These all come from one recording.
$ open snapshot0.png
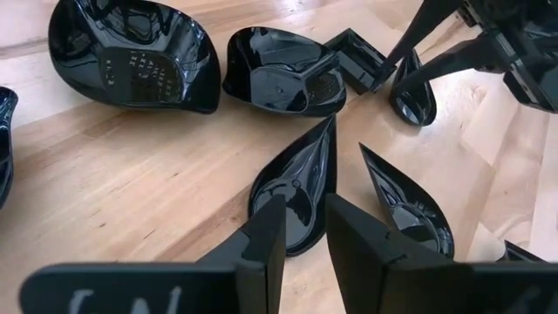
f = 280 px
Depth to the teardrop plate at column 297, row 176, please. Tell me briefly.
6.7 in, roughly.
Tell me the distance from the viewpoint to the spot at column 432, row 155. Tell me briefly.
It's roughly 10.0 in from the lens.
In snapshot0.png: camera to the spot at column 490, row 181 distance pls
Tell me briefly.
About 10.5 in from the camera.
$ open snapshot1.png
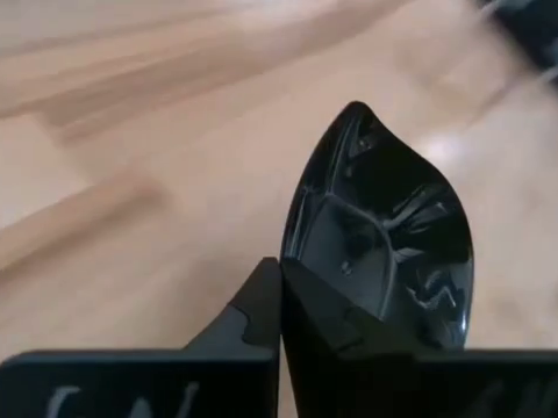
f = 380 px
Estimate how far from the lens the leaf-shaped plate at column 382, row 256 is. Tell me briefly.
Its depth is about 5.3 in.
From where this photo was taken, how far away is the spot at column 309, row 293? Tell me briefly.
Roughly 3.2 in from the viewpoint.
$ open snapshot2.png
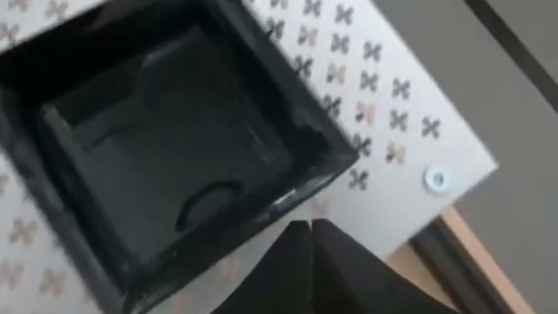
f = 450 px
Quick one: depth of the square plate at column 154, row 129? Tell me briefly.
Estimated at 5.0 in.
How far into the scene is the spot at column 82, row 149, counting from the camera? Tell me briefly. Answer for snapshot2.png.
It's about 4.8 in away.
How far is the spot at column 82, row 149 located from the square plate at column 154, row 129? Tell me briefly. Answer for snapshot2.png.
It's about 0.8 in.
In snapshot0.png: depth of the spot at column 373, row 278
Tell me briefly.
About 2.5 in.
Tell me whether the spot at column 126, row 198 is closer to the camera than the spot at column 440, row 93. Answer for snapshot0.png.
yes
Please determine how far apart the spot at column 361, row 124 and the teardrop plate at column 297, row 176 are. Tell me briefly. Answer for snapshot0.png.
roughly 3.9 in
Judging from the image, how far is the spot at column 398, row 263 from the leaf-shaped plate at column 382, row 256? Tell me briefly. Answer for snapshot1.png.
0.3 in or so.
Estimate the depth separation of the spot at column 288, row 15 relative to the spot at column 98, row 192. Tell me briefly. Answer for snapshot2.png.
1.3 in farther.
